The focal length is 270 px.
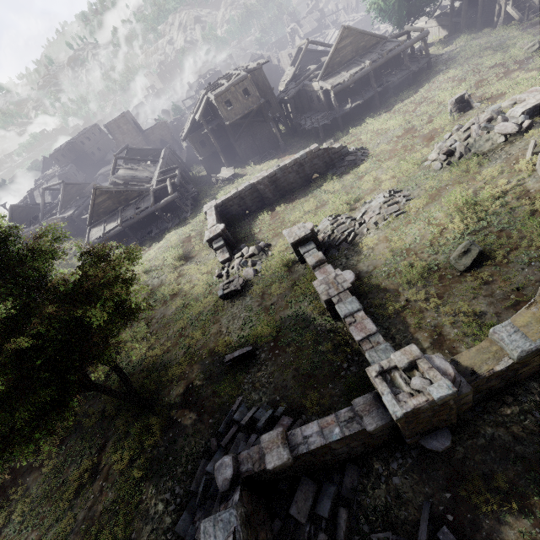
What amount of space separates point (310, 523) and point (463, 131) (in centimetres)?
1914

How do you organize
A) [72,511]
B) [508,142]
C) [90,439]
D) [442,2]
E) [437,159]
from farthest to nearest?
[442,2]
[437,159]
[508,142]
[90,439]
[72,511]

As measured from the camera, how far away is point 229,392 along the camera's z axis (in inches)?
425

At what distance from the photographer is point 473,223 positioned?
1104 cm

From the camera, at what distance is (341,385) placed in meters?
9.52

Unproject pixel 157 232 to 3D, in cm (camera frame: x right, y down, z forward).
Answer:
(-1235, -412, 2959)

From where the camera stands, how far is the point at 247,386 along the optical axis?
36.1 ft

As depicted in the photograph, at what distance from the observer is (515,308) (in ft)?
27.2

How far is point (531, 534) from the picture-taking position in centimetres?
532

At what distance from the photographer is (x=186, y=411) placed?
439 inches

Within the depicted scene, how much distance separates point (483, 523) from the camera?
18.8 ft

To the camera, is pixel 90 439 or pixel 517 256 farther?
pixel 90 439

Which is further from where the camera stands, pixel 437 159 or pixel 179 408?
pixel 437 159

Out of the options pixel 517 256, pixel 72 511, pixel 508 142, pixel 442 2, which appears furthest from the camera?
pixel 442 2

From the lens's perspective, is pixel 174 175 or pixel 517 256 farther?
pixel 174 175

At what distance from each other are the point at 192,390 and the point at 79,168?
2885 inches

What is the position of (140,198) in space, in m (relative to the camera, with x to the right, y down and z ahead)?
(-14.10, -7.76, 29.39)

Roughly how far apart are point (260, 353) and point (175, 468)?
5015 mm

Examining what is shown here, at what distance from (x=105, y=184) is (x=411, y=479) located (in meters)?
62.5

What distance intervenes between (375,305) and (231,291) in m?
7.88

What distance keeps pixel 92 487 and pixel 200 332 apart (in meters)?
7.25

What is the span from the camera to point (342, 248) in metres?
14.9

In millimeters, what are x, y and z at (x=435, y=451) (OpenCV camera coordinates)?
(4200, 4606, 6840)
